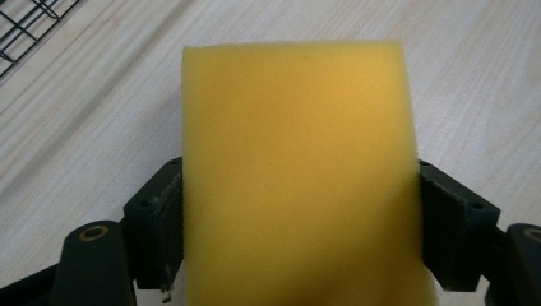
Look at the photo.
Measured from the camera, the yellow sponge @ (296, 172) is 7.5cm away.
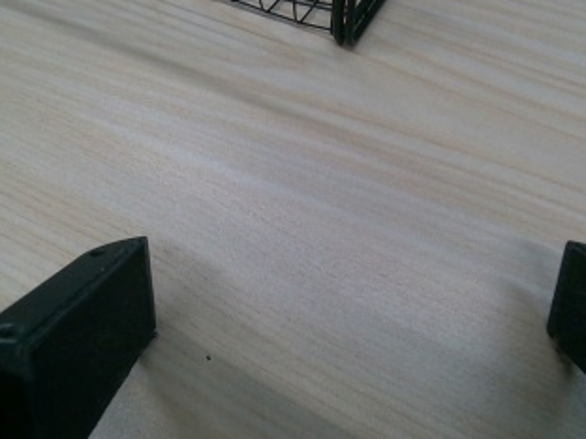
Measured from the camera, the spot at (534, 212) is 14.8cm away.
